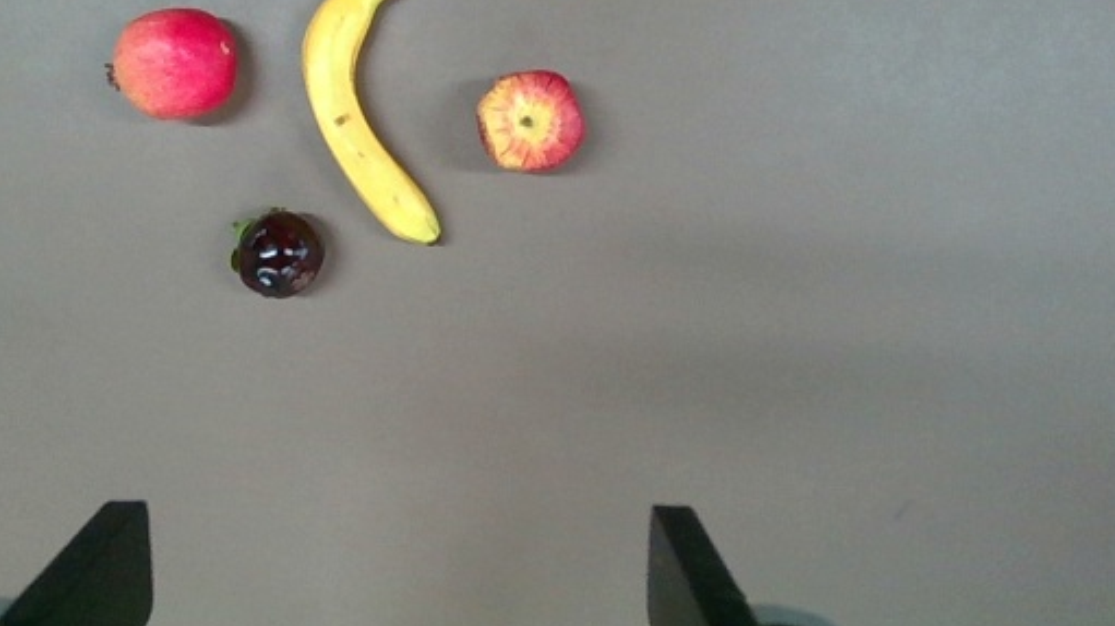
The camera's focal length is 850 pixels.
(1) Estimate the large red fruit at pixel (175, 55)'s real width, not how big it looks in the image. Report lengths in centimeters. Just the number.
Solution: 8.2
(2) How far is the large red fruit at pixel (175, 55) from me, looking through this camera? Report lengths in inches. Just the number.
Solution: 21.1
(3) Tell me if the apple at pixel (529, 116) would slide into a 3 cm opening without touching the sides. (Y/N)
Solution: N
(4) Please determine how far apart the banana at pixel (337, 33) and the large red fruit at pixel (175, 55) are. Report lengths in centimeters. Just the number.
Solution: 10.4
